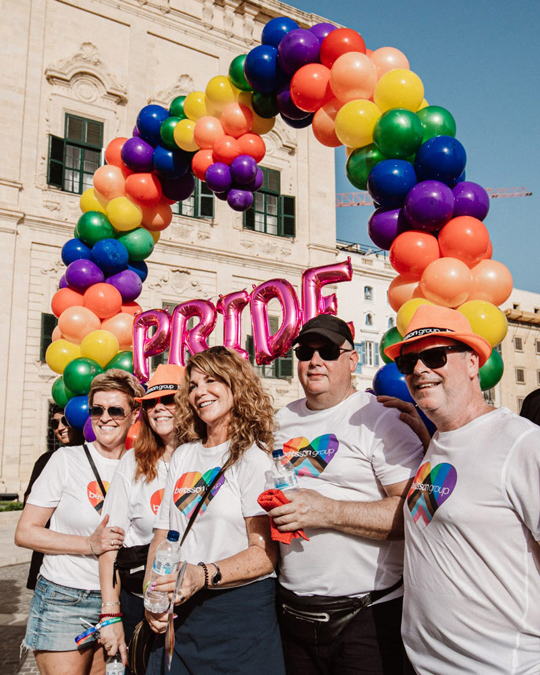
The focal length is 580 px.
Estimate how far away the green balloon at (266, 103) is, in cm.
597.7
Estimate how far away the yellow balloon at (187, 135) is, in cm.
638.3
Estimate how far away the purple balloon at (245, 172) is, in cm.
629.3
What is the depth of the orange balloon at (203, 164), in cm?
640.6
